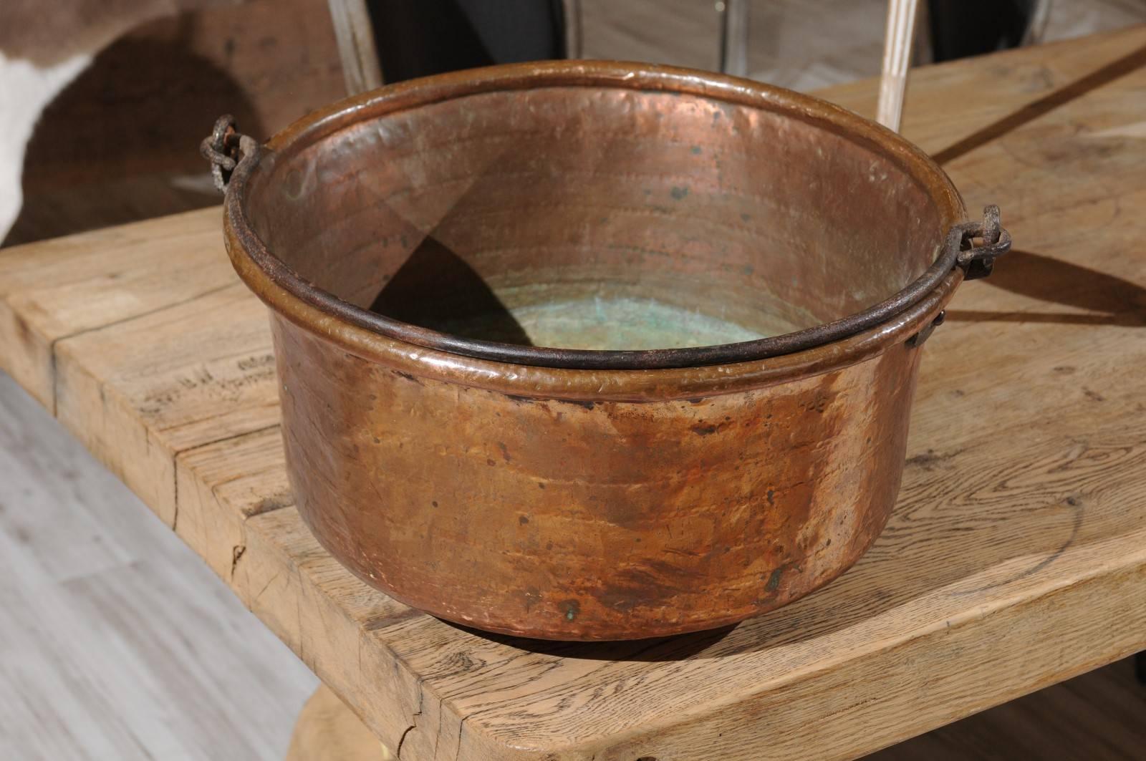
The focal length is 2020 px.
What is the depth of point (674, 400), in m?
0.958
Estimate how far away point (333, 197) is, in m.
1.232
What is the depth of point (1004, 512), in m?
1.218
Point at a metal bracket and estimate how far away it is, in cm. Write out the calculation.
Pixel: (225, 150)
Edges: (219, 192), (230, 114)
Size in pixels = sqrt((230 - 219)^2 + (192 - 114)^2) = 79 px
Physical size: about 4.4 cm
Depth = focal length * physical size / size in pixels = 2020 * 4.4 / 79 = 112.5 cm
